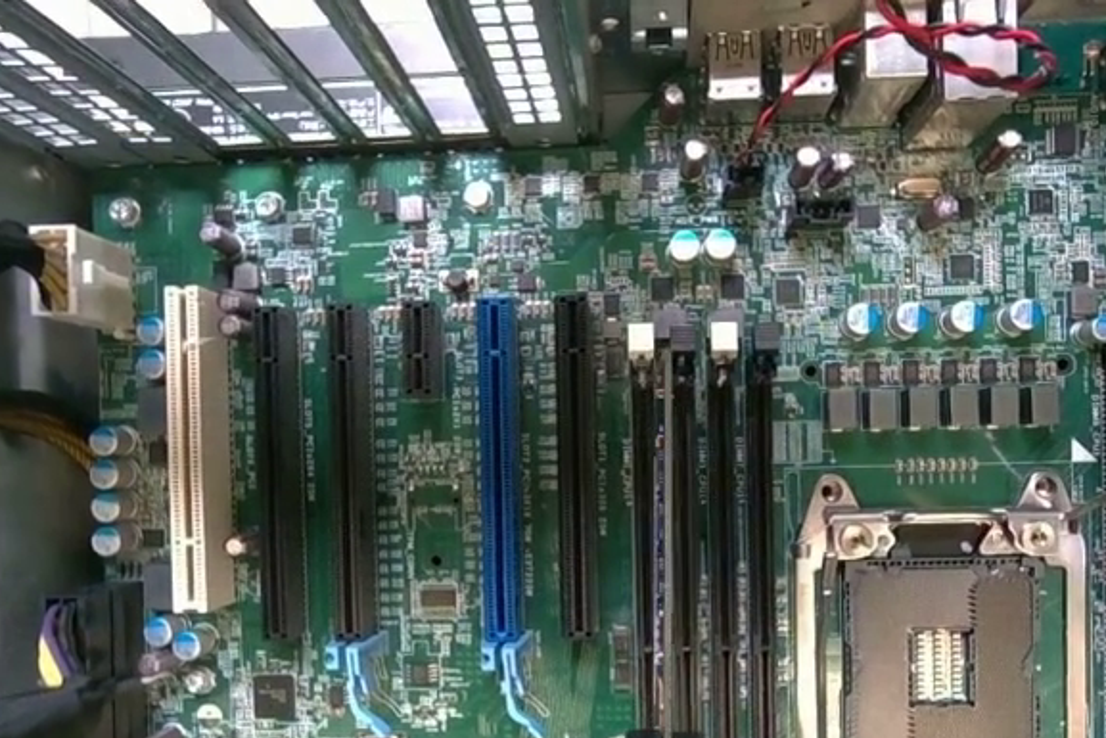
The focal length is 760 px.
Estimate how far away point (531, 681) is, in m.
0.208
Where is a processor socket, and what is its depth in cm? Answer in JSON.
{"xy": [938, 662], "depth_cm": 20.1}
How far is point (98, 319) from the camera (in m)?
0.197
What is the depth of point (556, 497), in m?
0.207
